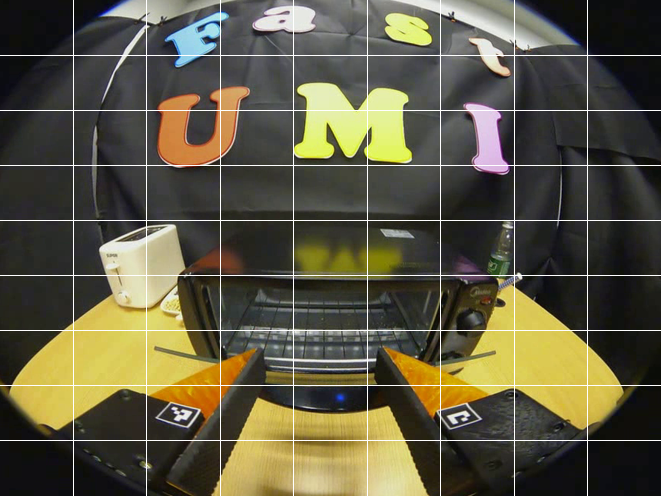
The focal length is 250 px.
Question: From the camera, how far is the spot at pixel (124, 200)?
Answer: 22.4 inches

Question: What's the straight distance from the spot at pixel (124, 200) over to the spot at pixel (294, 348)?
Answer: 29.7 inches

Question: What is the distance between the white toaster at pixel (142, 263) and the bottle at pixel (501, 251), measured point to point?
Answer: 30.2 inches

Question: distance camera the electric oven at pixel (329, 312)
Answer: 14.4 inches

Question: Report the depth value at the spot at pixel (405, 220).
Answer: 25.6 inches

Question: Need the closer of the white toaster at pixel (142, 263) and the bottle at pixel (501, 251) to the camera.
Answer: the white toaster

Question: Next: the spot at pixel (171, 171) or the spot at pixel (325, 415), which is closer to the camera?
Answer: the spot at pixel (325, 415)

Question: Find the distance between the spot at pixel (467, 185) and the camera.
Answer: 25.0 inches

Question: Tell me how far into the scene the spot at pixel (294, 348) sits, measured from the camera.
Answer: 10.8 inches

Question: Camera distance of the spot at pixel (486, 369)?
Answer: 10.8 inches

